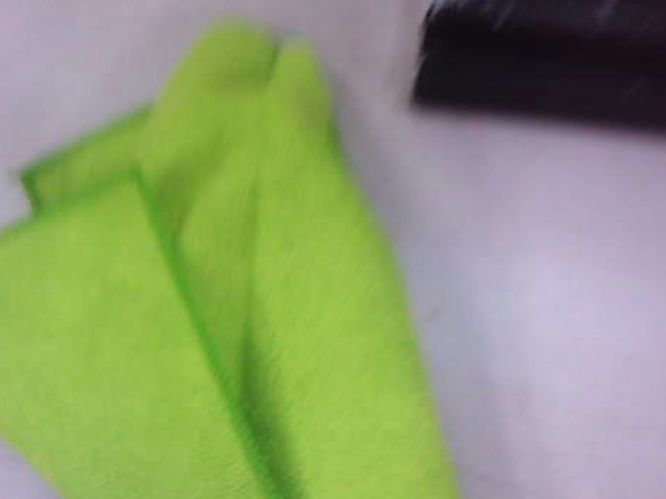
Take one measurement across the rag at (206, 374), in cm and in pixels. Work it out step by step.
Actual span ≈ 15.3 cm
Edge pixels: (2, 438), (411, 310)
Span in pixels = sqrt((411 - 2)^2 + (438 - 310)^2) = 429 px
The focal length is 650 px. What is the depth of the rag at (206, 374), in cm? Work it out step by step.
Depth = focal length * actual span / span in pixels = 650 * 15.3 / 429 = 23.2 cm
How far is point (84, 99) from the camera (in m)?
0.294
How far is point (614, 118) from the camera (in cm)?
24.3
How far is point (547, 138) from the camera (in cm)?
25.3
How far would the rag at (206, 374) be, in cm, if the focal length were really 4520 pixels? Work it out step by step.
Depth = focal length * actual span / span in pixels = 4520 * 15.3 / 429 = 161.2 cm
